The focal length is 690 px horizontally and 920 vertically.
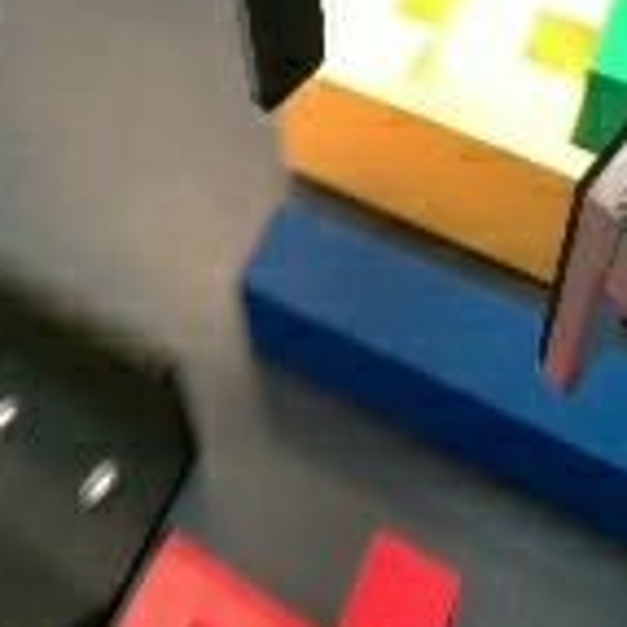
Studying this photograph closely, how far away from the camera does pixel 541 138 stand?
27.8 cm

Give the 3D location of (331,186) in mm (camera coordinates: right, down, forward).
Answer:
(9, -47, 343)

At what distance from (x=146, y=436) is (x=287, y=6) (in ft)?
0.525

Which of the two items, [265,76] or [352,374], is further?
[352,374]

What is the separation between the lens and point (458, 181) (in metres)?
0.299

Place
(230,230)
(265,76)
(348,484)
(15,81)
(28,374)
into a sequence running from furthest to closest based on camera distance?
(15,81) → (230,230) → (28,374) → (348,484) → (265,76)

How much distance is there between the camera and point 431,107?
291 mm

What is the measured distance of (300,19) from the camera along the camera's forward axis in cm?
16.7

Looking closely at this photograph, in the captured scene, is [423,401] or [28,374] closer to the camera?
[423,401]

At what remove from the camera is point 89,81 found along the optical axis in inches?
15.58

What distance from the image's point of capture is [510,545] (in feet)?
0.828

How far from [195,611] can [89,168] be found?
0.206 meters

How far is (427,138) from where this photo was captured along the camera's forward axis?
29.3 centimetres

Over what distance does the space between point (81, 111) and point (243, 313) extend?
143 mm

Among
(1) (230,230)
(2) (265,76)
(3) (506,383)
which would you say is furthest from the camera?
(1) (230,230)

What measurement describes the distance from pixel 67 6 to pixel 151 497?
0.267 meters

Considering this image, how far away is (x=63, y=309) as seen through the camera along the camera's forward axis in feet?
0.855

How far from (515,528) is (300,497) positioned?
3.30 inches

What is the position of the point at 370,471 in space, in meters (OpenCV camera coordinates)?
(0.023, 0.047, 0.272)

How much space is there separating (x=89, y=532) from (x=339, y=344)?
0.107 metres

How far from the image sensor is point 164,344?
1.009ft

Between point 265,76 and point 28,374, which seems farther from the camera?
point 28,374

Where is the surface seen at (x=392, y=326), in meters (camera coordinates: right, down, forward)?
(0.030, 0.004, 0.258)
